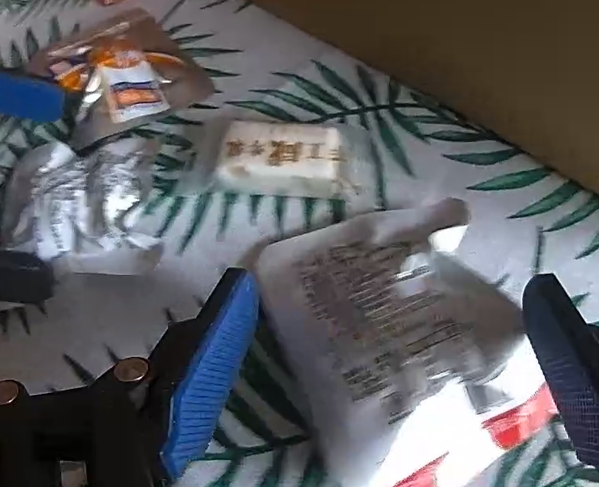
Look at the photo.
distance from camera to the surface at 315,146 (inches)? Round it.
6in
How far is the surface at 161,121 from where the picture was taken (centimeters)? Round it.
18cm
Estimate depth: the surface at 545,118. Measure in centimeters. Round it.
13cm
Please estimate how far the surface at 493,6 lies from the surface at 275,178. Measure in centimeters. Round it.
8cm
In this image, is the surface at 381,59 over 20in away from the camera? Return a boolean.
false
